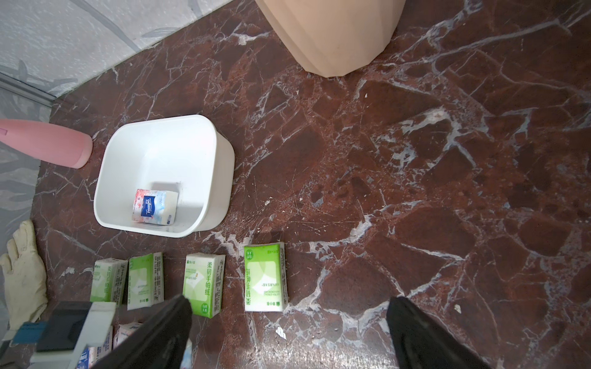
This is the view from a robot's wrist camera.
> how far to the white storage box near (169, 154) from the fingertips
Tell me briefly.
Measured from the fingertips, the white storage box near (169, 154) is 39.1 centimeters away.
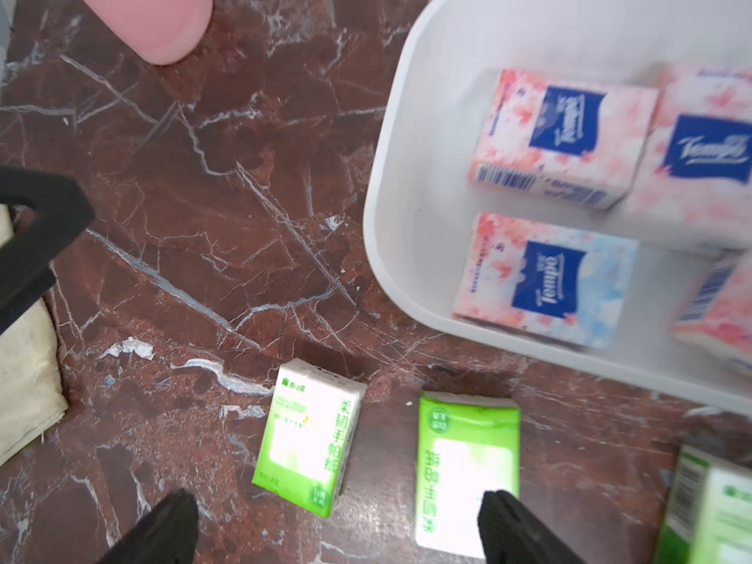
> how far to the green packet near (469, 426) from the fingertips
Tell me briefly.
Measured from the fingertips, the green packet near (469, 426) is 11.0 centimeters away.
